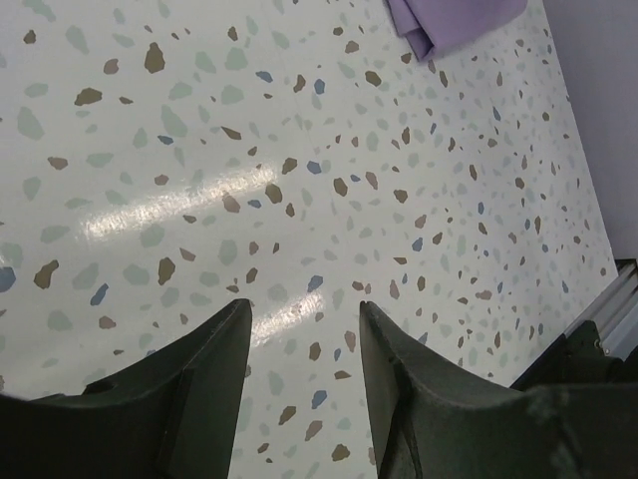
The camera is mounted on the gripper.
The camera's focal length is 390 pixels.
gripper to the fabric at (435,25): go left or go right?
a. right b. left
a. right
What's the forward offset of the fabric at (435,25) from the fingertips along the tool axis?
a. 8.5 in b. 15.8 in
b. 15.8 in
